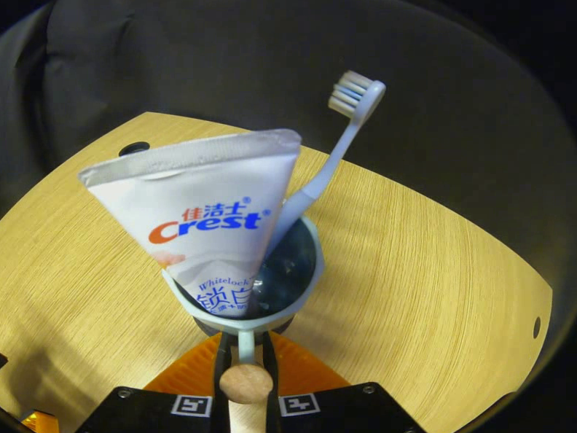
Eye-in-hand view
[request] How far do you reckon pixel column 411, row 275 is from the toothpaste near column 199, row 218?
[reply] 27.8 cm
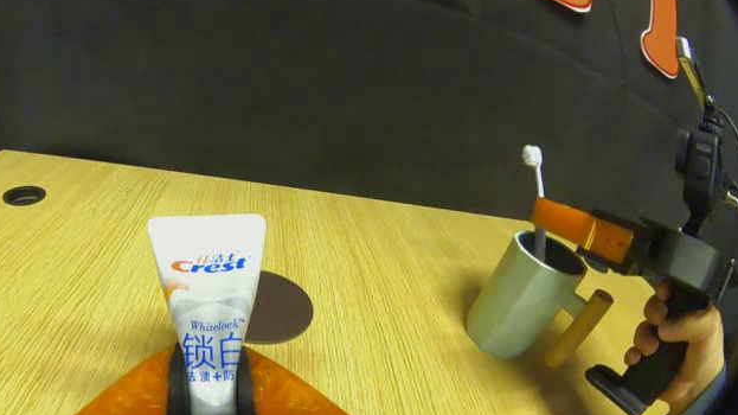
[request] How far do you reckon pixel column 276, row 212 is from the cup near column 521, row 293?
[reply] 29.6 cm
